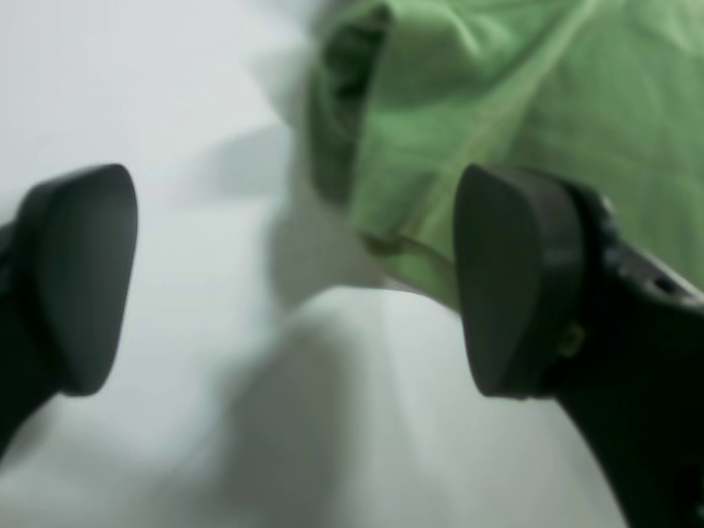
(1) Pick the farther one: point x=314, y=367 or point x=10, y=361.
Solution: point x=314, y=367
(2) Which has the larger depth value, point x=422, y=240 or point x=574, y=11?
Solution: point x=574, y=11
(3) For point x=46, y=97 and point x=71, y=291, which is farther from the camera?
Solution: point x=46, y=97
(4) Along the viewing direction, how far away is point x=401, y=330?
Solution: 136 millimetres
